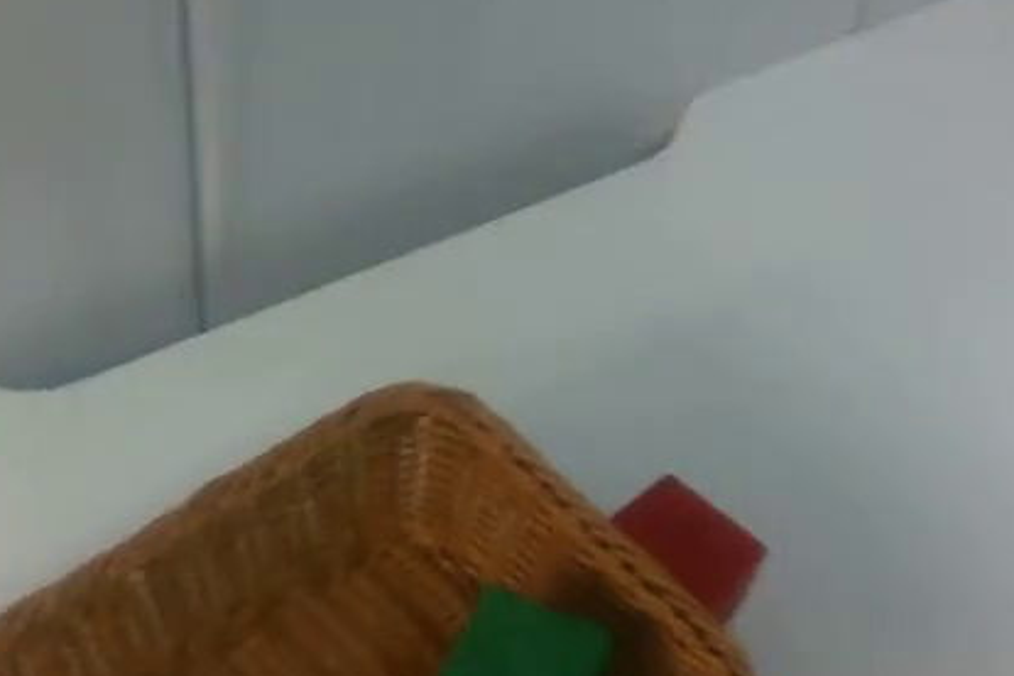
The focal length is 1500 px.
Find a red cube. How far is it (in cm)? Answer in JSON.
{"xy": [709, 549], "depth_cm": 56.2}
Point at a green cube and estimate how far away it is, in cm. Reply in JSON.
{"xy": [522, 669], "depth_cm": 51.1}
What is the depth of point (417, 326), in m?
0.697
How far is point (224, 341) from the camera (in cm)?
69.1
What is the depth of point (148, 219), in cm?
66.6
